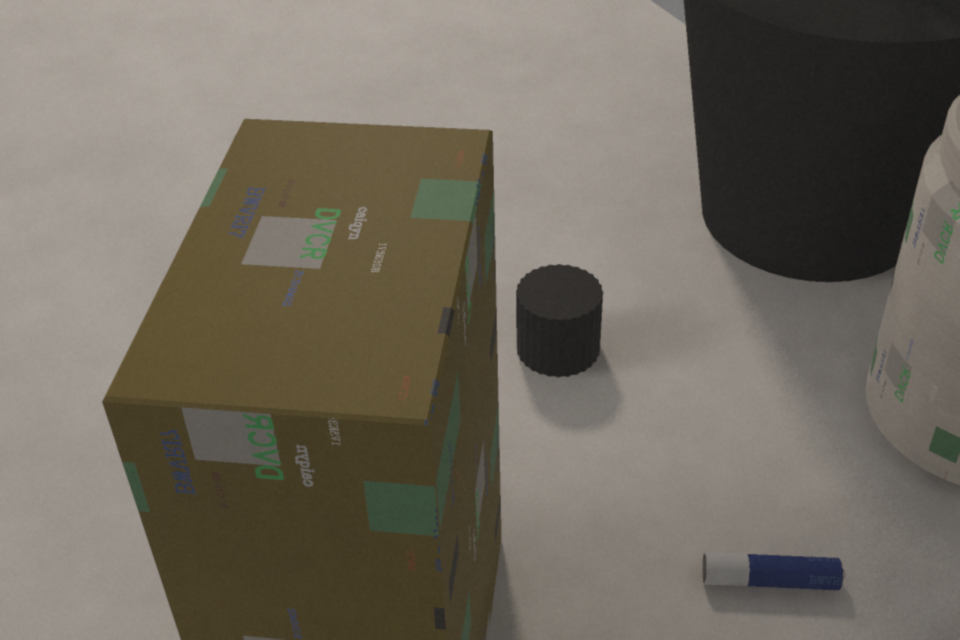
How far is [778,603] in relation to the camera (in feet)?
1.29

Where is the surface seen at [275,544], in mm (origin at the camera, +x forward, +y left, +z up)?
(260, 44, -48)

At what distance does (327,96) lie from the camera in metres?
0.64

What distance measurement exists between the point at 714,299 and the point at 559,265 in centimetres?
7.4

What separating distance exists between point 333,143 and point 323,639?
121mm

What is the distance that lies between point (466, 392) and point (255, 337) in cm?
5.8

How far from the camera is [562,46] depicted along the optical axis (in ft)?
2.20

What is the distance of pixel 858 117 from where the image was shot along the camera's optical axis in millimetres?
442

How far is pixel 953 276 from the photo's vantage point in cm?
37.8

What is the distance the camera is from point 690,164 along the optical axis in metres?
0.58

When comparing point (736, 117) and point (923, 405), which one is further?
point (736, 117)

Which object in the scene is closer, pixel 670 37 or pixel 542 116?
pixel 542 116

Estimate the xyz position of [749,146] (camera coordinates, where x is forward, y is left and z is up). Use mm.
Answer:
(475, -106, 69)

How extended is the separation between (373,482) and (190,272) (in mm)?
64

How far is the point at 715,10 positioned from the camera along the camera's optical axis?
44.6cm

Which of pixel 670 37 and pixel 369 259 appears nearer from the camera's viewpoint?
pixel 369 259

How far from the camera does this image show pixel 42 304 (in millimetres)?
515
